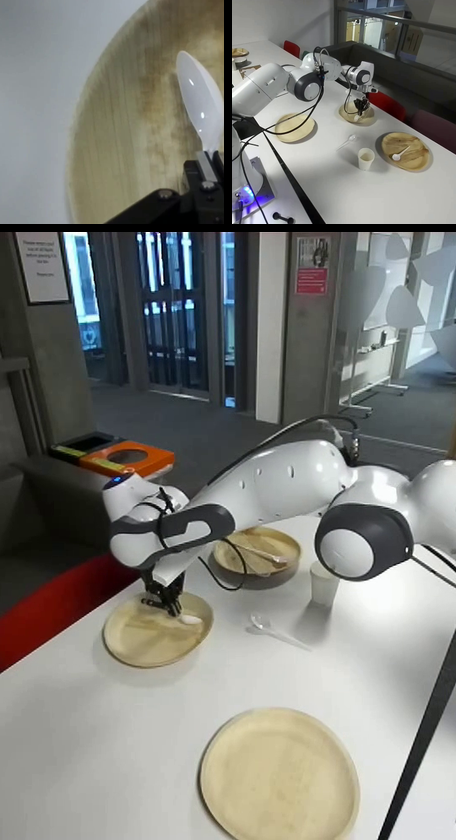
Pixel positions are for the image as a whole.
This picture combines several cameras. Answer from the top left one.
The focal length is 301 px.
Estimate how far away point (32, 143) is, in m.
0.212
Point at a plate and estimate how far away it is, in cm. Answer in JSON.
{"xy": [108, 154], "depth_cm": 19.2}
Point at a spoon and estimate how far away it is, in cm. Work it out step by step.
Pixel: (202, 103)
Edge pixels: (184, 51), (219, 144)
Span in pixels = √((219 − 184)² + (144 − 51)²) = 99 px
True span ≈ 5.7 cm
Depth = focal length × true span / span in pixels = 301 × 5.7 / 99 = 17.3 cm
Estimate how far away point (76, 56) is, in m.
0.198
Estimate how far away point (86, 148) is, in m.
0.183
